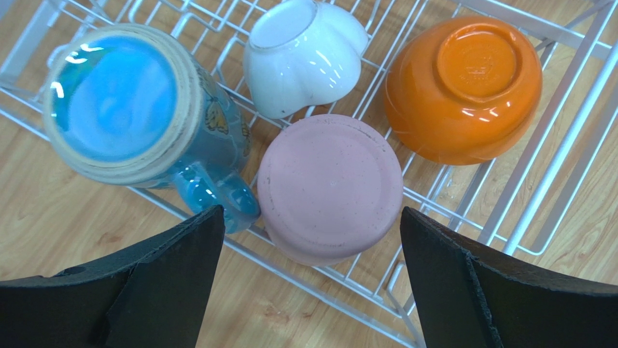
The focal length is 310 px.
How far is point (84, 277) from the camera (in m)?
0.067
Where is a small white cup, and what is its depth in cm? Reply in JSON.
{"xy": [301, 54], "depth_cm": 20.0}
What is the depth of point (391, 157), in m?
0.132
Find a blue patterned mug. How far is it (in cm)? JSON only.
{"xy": [119, 101], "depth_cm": 15.6}
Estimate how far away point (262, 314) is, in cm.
30.2
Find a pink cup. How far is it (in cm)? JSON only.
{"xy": [330, 185], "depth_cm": 12.9}
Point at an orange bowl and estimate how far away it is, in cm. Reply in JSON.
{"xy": [464, 87], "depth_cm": 20.5}
